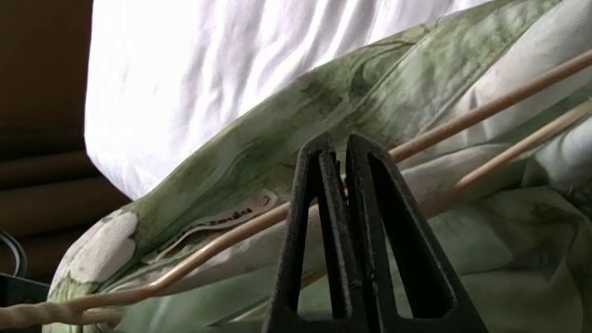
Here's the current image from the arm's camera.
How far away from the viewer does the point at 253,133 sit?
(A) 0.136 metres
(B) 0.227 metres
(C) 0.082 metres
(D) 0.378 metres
B

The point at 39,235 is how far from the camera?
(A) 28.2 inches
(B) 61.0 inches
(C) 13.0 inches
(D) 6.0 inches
B

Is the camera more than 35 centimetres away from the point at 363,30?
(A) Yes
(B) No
A

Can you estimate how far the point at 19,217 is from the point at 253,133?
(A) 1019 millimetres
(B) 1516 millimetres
B

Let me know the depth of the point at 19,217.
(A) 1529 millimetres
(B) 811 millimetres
A

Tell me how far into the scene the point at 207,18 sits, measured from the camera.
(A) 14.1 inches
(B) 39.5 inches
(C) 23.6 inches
C

